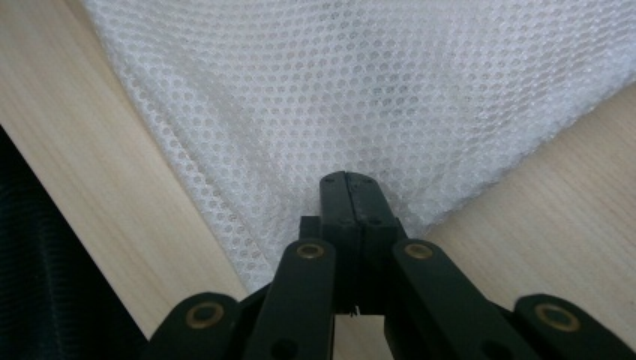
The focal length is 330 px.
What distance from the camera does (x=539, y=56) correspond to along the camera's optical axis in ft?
0.312

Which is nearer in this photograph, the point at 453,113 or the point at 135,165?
the point at 453,113

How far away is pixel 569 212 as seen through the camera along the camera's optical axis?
0.107 meters

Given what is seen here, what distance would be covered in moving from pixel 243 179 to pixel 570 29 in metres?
0.109

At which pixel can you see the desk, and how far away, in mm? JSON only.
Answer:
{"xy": [527, 218], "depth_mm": 108}

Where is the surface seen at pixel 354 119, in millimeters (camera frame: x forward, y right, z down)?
(104, 12, -19)

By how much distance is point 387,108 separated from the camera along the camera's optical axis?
100mm

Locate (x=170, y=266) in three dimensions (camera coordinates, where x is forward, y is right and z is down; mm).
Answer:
(118, -53, 31)

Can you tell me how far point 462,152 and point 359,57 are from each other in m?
0.051

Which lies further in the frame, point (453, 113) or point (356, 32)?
point (356, 32)

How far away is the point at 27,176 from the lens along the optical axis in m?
0.138

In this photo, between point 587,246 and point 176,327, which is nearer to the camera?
point 176,327

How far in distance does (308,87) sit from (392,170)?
0.046 m

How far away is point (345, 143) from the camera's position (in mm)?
101

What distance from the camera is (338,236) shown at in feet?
0.238

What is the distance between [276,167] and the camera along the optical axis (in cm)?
10.3

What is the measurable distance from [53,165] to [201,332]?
0.389 feet

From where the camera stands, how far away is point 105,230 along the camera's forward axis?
4.80 inches
